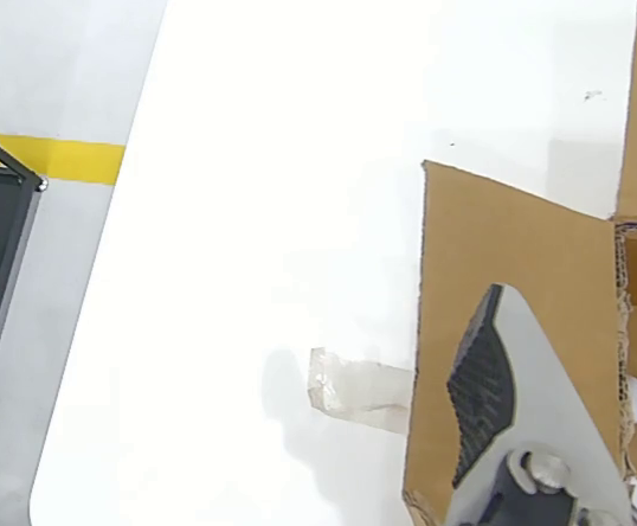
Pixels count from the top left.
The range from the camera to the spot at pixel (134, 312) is 0.475 meters.
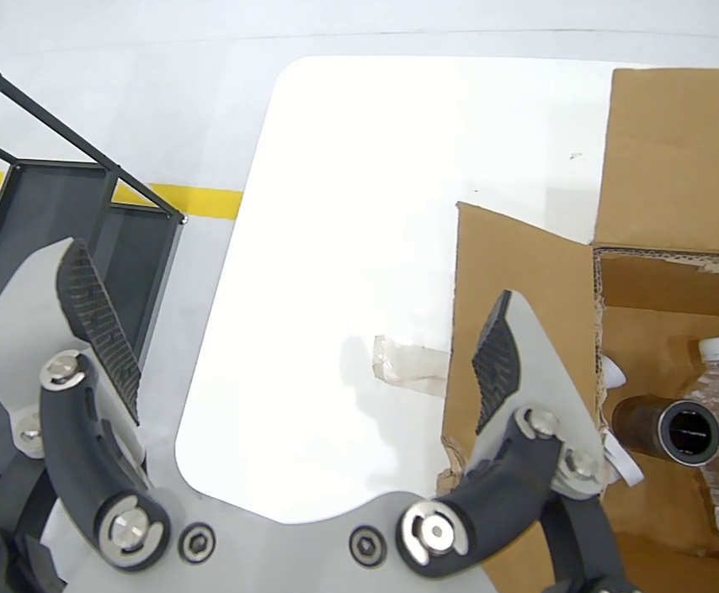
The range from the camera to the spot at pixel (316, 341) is 0.470 meters.
